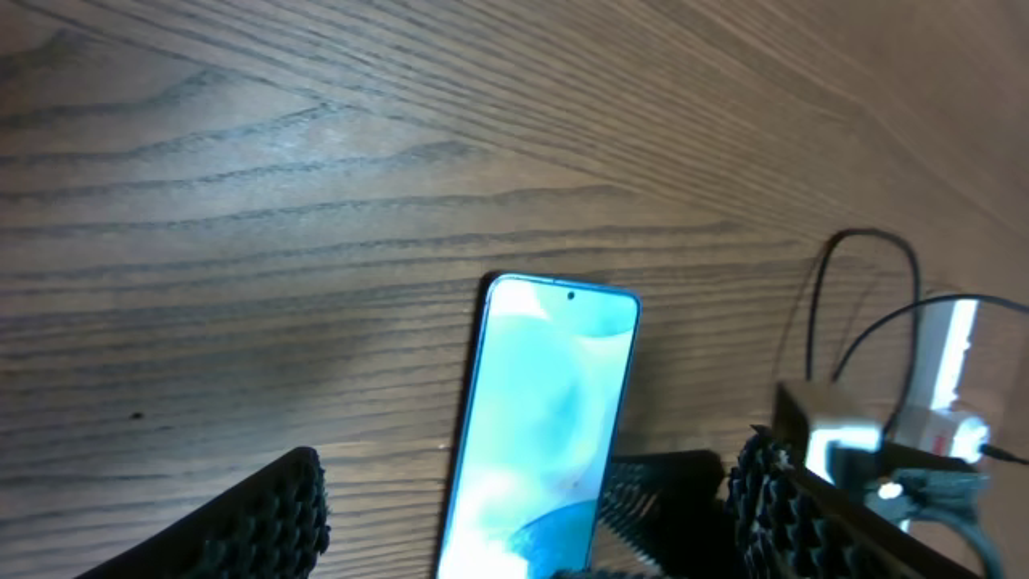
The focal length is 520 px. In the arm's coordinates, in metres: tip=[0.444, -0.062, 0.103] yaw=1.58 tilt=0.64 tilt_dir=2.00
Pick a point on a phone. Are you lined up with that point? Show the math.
Phone: at (555, 338)
Spot straight below the gripper: (338, 329)
Offset right in the picture: about 0.091 m
Offset up in the picture: about -0.016 m
Picture right, in the arm's axes = (cos(yaw), sin(yaw)) = (cos(1.58), sin(1.58)) = (-0.009, 1.000)
Picture up, in the arm's axes = (-sin(yaw), cos(yaw)) = (-1.000, -0.009)
Move = offset right * picture right + offset up * picture up = 0.091 * (-0.009, 1.000) + (-0.016) * (-1.000, -0.009) = (0.015, 0.091) m
Target = tip + move = (0.444, -0.062) + (0.015, 0.091) = (0.459, 0.029) m
Distance to move = sqrt(0.015^2 + 0.091^2) = 0.092 m
Lined up (within 0.02 m)? 0.092 >= 0.02, so no
